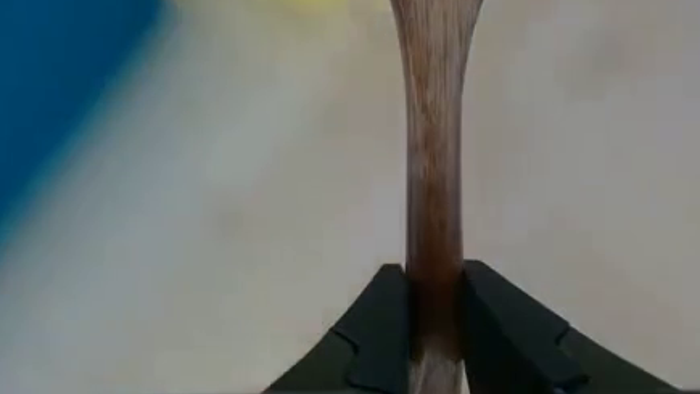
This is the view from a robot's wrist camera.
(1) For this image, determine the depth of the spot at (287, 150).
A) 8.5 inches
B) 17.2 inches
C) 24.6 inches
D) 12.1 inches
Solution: A)
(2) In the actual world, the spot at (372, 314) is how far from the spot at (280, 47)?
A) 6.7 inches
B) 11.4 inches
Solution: A)
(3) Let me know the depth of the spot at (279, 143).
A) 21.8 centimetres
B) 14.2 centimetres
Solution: A)
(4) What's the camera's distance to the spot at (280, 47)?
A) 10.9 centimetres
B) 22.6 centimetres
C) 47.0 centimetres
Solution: B)
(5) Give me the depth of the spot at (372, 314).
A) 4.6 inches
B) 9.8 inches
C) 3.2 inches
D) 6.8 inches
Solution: C)
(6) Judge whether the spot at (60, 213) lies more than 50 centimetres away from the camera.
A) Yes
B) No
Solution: B)
